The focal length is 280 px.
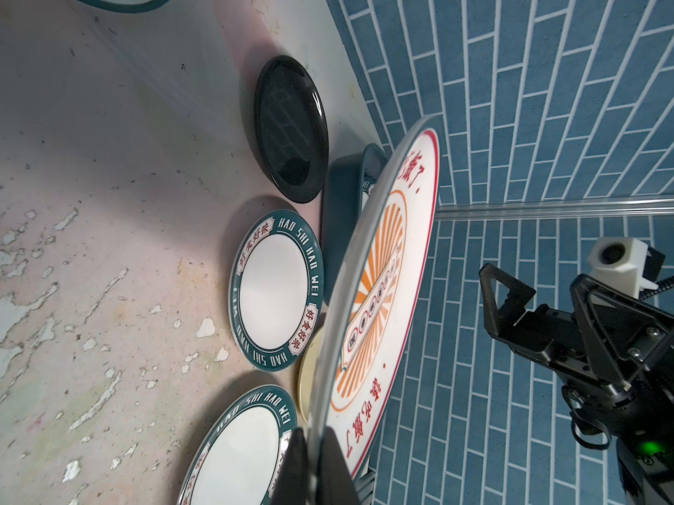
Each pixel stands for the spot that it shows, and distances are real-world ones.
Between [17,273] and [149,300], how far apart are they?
77 mm

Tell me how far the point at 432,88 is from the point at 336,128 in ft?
0.73

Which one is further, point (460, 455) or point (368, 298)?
point (460, 455)

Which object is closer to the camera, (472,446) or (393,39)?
(393,39)

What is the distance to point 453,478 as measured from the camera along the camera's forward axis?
683 millimetres

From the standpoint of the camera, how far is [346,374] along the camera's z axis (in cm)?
13.4

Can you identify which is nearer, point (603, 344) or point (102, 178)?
point (102, 178)

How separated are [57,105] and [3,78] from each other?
0.02m

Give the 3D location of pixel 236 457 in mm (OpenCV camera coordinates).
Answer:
(-112, 214, 291)

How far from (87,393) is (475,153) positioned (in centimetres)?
77.4

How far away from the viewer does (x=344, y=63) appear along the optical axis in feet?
1.62

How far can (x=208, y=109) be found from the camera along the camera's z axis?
25.6cm

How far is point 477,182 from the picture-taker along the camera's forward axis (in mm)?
795

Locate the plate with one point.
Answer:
(381, 305)

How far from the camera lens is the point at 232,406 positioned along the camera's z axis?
266 millimetres

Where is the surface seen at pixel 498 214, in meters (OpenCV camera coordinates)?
(0.452, -0.095, 0.863)

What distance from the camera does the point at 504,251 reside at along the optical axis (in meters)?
0.83

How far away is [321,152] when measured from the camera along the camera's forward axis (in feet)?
1.33
